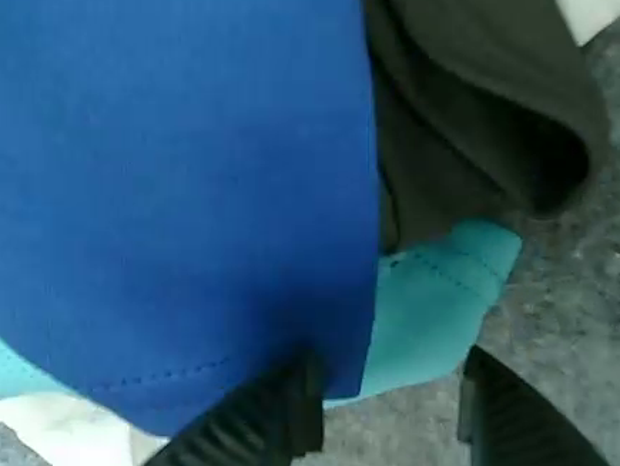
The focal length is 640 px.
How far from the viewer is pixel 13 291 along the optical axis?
14.1 cm

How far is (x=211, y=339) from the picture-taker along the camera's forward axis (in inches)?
5.45

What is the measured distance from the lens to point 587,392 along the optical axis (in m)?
0.16

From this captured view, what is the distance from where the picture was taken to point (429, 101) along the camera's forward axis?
0.432ft

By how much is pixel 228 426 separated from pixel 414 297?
0.180 feet

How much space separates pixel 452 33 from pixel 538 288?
0.222 feet

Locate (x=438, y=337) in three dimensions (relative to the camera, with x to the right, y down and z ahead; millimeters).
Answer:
(29, 23, 142)

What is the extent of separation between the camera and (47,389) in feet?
0.50

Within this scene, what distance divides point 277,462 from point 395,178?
0.204 ft

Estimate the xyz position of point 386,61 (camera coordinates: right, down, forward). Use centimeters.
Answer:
(1.5, -3.4, 13.0)

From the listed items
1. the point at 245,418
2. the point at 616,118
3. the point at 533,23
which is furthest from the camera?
the point at 616,118

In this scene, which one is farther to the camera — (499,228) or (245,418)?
(499,228)

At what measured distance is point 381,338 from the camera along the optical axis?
14.1 cm

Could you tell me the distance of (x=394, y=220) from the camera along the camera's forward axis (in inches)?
5.33

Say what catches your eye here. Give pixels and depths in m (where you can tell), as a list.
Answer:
- pale scrap (69, 436): 0.158 m
- teal shirt (439, 298): 0.141 m
- blue shirt (134, 136)
- dark shirt (475, 109): 0.132 m

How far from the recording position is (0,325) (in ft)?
0.47
